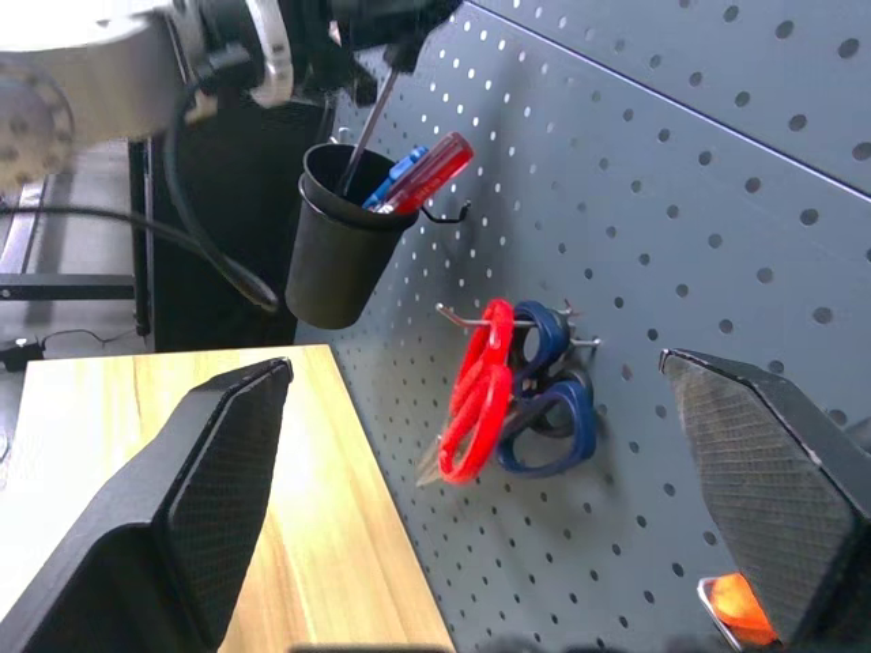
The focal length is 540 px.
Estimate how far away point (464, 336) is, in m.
0.37
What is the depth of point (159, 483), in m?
0.06
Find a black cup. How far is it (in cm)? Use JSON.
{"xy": [346, 244], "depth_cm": 34.9}
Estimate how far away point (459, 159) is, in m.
0.33
